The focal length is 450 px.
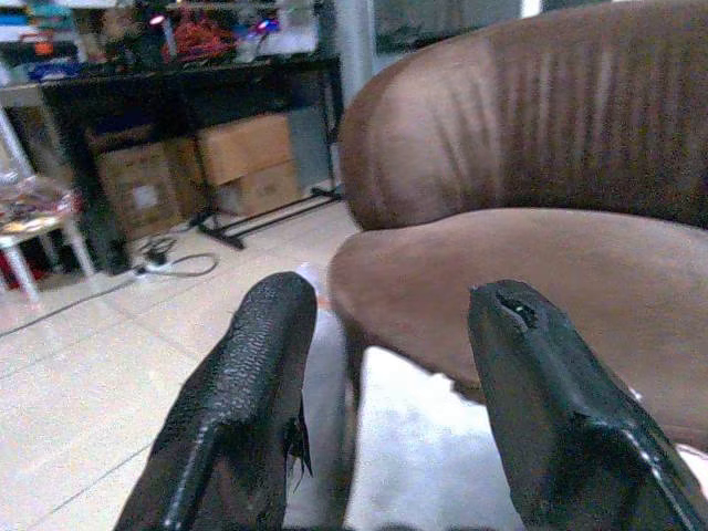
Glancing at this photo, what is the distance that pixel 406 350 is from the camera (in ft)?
1.863

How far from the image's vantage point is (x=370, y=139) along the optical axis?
0.818 metres

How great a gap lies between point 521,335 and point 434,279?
1.811 feet

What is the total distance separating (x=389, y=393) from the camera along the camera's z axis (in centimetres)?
50.6

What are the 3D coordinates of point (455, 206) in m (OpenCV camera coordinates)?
(0.196, -0.115, 0.906)

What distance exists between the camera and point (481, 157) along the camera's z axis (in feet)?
2.932

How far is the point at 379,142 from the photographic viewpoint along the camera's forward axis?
81.7 cm

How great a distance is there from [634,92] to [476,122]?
0.272 m

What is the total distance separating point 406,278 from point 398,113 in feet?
1.160

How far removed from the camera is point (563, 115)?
0.842 metres

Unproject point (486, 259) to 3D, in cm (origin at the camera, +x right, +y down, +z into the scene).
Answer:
(18.2, -0.5, 63.7)

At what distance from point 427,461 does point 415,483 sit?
0.084 ft

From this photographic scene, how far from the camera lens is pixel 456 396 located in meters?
0.479

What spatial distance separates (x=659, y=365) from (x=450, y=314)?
0.221m

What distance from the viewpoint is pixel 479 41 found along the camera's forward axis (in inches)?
35.70

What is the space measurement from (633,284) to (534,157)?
1.312 feet

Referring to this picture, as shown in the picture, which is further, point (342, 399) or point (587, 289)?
point (342, 399)

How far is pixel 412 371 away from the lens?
0.523 metres

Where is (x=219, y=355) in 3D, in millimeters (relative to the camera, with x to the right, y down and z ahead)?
(-21, 14, 68)

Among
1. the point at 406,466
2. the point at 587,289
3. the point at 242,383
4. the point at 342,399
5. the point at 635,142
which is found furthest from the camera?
the point at 635,142

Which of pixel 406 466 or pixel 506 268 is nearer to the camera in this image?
pixel 406 466

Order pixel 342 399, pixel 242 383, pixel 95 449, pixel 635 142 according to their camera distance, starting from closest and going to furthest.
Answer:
pixel 242 383 → pixel 342 399 → pixel 635 142 → pixel 95 449

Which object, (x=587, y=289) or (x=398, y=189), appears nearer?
(x=587, y=289)
